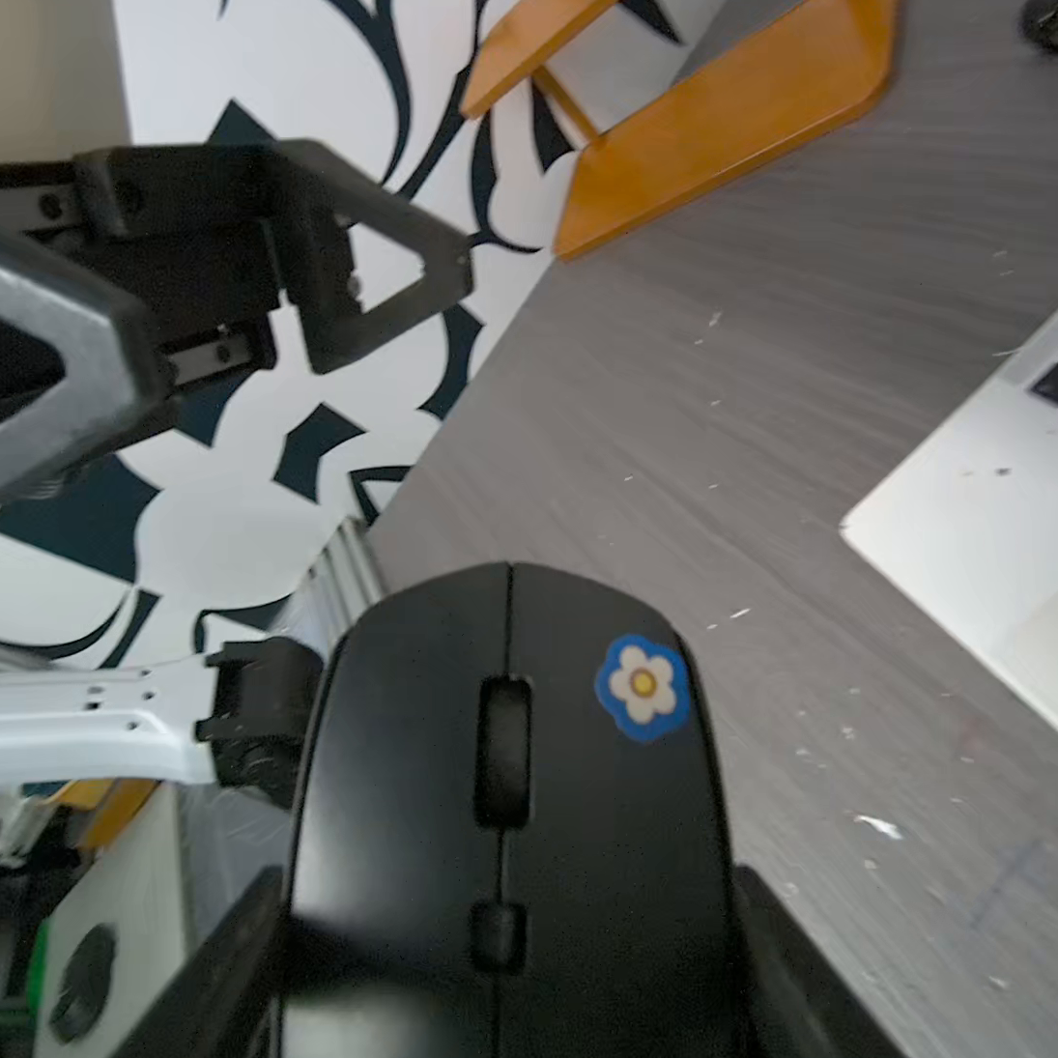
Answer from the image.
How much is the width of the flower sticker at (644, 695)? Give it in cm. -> About 1.3cm.
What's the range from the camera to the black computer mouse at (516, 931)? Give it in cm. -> It's roughly 7.5cm from the lens.
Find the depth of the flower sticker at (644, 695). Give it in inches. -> I'd estimate 3.4in.
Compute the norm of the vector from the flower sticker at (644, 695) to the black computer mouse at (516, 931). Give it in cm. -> The distance is about 3.0cm.
